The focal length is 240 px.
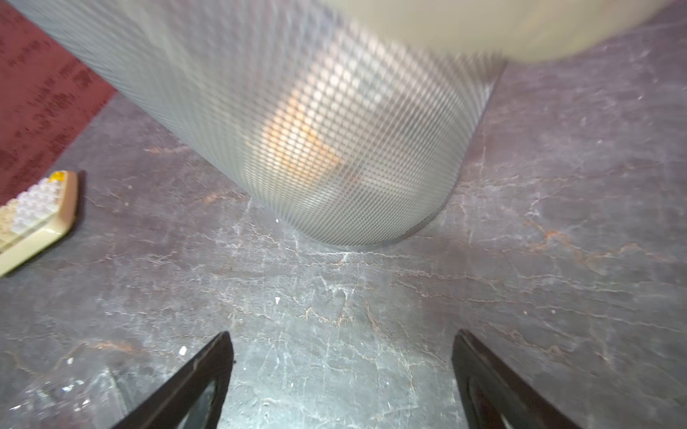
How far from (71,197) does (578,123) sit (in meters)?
0.652

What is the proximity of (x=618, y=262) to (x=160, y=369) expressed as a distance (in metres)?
0.400

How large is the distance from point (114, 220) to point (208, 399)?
1.234ft

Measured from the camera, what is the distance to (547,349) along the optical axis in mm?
170

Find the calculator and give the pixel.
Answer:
(33, 219)

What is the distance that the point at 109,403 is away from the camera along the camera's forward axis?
23.0 centimetres

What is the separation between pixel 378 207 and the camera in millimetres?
158

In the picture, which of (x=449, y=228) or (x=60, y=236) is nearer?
(x=449, y=228)

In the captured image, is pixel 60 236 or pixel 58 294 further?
pixel 60 236

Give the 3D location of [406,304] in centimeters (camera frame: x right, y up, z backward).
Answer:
(5.6, -7.6, -20.4)

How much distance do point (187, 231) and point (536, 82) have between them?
17.11 inches

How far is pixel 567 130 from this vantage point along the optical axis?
0.762 feet

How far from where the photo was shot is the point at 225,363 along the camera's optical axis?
9.0cm

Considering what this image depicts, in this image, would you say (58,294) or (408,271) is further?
(58,294)

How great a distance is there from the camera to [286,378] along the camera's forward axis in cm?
20.2

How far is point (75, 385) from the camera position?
24.7cm

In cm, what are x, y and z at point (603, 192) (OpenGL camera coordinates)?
(22.2, 1.3, -20.3)

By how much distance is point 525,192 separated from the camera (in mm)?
218
